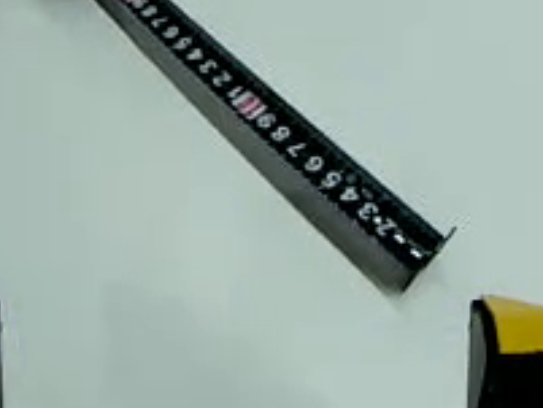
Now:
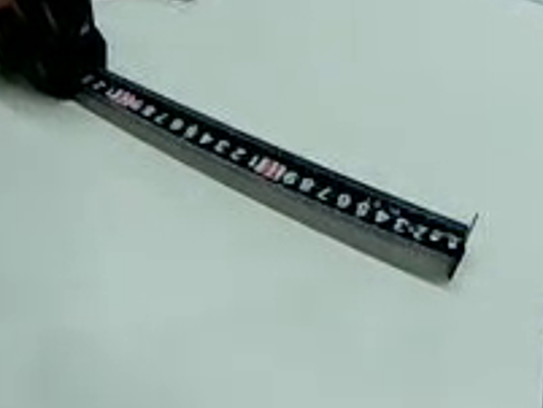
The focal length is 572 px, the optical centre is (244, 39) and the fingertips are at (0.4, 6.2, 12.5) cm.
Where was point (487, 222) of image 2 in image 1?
[466, 236]
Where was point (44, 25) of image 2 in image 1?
out of view
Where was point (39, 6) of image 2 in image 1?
out of view
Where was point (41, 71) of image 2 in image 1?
out of view
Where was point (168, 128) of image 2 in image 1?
[162, 34]
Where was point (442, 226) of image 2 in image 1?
[413, 228]
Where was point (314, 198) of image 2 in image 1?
[283, 152]
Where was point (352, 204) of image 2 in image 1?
[322, 170]
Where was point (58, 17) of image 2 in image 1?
out of view
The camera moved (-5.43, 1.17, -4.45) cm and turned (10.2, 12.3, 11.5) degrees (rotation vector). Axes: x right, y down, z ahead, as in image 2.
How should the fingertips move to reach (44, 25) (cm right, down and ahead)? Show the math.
In image 1: out of view, so can't triangulate
Depth ≈ 32.2 cm
Right of the camera ≈ -11.8 cm
Down from the camera ≈ -0.8 cm
From the fingertips = (right, down, depth) - fingertips = (-11.8, -0.8, 32.2) - (0.4, 6.2, 12.5) = (-12.2, -7.0, 19.7) cm
Would the fingertips close on that exact spot? no
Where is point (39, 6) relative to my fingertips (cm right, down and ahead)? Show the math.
In image 1: out of view, so can't triangulate
Depth ≈ 31.8 cm
Right of the camera ≈ -12.0 cm
Down from the camera ≈ -1.9 cm
From the fingertips = (right, down, depth) - fingertips = (-12.0, -1.9, 31.8) - (0.4, 6.2, 12.5) = (-12.4, -8.1, 19.3) cm
Would the fingertips close on that exact spot? no
